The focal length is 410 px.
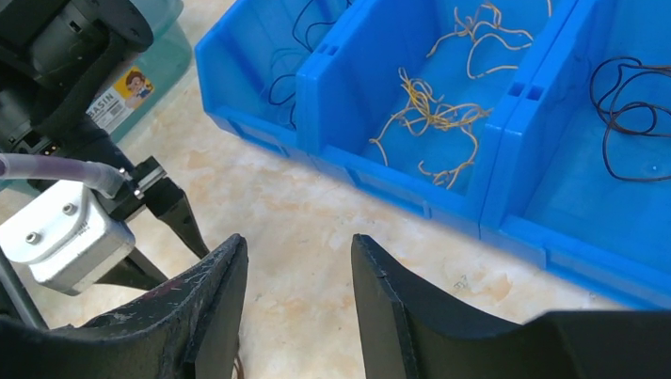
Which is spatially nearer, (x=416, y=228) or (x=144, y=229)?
(x=416, y=228)

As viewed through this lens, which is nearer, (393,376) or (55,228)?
(393,376)

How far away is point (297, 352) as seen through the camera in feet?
1.061

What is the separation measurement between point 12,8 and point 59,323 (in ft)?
1.148

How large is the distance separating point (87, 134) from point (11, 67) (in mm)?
54

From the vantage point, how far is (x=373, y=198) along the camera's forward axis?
0.372m

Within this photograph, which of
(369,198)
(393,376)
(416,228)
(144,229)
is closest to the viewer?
(393,376)

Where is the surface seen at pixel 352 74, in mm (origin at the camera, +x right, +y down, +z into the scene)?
(14, -96, 341)

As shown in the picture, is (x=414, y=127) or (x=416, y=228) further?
(x=414, y=127)

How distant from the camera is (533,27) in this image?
37.6 cm

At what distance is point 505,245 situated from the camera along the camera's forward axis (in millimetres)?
279

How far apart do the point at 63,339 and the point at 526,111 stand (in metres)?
0.247

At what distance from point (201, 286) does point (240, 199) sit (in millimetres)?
340

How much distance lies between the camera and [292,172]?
1.375ft

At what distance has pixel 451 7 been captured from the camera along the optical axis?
0.410 meters

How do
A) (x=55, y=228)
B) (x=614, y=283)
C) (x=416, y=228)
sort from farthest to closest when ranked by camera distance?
(x=416, y=228) → (x=614, y=283) → (x=55, y=228)

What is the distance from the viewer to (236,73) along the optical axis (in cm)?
43.1

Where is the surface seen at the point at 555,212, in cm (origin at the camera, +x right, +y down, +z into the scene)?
(16.4, 1.7, 31.3)

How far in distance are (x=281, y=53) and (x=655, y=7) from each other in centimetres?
34.1

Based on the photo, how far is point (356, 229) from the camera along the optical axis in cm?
36.2

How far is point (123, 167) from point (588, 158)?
344mm

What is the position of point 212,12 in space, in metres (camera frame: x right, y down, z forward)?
(-0.200, -0.288, 0.644)

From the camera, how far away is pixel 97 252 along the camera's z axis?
0.641ft
